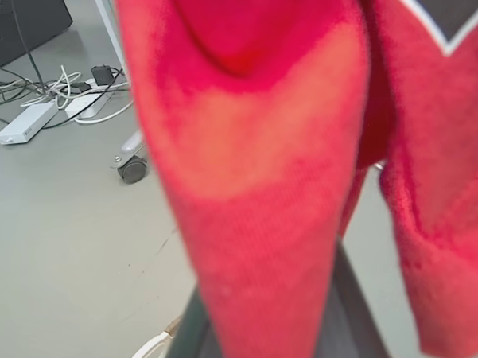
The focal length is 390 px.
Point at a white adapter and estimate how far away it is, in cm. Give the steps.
Pixel: (20, 130)
Edge pixels: (4, 144), (53, 101)
Apparent size = sqrt((53 - 4)^2 + (144 - 101)^2) = 65 px
Real size: about 20.9 cm
Distance from the camera = focal length * real size / apparent size = 390 * 20.9 / 65 = 125.4 cm
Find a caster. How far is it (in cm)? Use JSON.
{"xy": [134, 169], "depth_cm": 90.6}
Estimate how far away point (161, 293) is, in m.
0.662
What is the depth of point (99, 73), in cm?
133.4
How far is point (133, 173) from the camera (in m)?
0.905
